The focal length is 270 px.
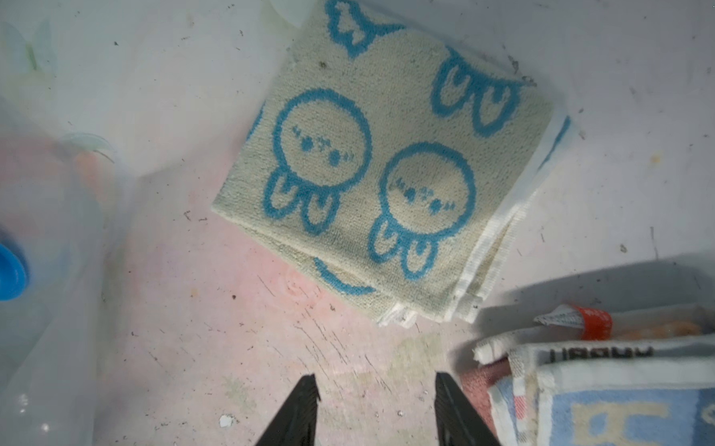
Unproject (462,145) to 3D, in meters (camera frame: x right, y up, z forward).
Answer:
(0.051, 0.035, 0.130)

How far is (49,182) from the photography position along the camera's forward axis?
223 millimetres

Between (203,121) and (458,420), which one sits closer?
(458,420)

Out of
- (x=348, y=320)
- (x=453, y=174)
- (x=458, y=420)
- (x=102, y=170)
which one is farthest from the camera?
(x=102, y=170)

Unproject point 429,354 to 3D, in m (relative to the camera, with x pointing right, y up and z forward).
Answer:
(0.049, -0.083, 0.178)

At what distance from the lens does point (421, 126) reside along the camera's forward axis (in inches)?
5.27

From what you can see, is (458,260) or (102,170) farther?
(102,170)

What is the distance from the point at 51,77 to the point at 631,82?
1.202 ft

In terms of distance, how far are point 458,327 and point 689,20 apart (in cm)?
18.5

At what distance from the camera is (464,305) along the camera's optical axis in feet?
0.508

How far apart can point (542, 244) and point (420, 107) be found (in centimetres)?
10.3

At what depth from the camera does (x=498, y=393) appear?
148 millimetres

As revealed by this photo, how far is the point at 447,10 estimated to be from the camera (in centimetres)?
14.6

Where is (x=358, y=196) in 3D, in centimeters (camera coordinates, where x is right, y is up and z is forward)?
(0.1, 1.3, 14.4)

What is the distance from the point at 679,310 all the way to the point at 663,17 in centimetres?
14.1

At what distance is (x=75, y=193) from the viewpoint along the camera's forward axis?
0.219 m

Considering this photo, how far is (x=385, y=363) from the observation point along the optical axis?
0.609ft

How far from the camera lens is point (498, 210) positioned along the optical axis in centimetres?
12.9

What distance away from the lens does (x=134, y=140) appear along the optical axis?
20.0 cm

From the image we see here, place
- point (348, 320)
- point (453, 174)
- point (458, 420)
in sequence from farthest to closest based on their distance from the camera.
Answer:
1. point (348, 320)
2. point (453, 174)
3. point (458, 420)

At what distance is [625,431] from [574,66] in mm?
179

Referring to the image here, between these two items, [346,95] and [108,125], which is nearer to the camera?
[346,95]

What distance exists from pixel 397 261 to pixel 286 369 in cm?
12.6
